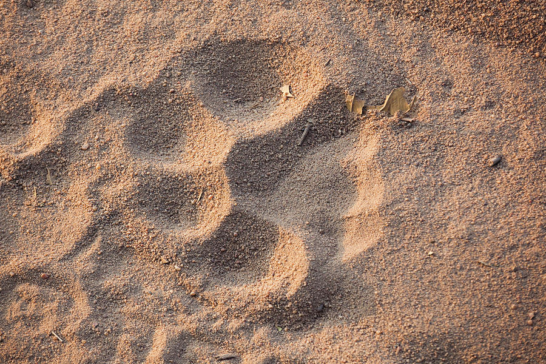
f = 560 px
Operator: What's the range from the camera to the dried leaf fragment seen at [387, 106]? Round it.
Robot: 0.26 meters
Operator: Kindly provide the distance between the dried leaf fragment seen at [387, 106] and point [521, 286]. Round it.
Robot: 0.10 meters
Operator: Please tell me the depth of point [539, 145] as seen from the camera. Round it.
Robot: 0.25 meters
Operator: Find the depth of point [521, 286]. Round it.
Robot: 0.24 meters
